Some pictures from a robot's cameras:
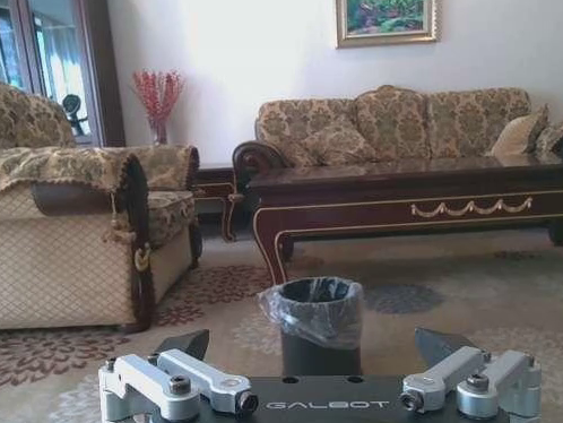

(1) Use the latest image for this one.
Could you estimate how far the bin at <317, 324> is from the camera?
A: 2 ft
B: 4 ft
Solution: B: 4 ft
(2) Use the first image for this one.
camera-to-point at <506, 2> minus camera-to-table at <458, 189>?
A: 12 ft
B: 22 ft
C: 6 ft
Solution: C: 6 ft
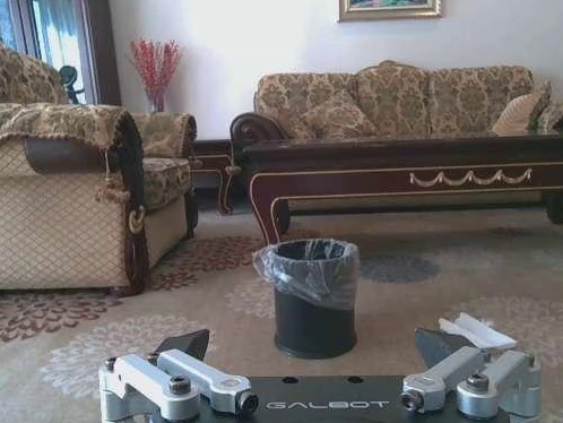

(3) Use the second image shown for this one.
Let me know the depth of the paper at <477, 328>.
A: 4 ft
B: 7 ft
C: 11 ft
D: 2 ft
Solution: A: 4 ft
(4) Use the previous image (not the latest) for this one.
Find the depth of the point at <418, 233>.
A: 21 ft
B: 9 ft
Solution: B: 9 ft
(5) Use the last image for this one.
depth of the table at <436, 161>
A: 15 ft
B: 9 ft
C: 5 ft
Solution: C: 5 ft
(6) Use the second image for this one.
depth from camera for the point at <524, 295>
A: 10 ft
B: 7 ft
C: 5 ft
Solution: C: 5 ft
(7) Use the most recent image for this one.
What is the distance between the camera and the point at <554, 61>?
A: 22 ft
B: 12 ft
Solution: B: 12 ft
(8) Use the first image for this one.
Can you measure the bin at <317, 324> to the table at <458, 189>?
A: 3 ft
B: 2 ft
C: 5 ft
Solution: A: 3 ft
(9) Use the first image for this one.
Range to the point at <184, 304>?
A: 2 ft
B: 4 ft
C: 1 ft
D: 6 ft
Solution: D: 6 ft
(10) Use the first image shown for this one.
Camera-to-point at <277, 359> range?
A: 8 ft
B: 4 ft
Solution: B: 4 ft
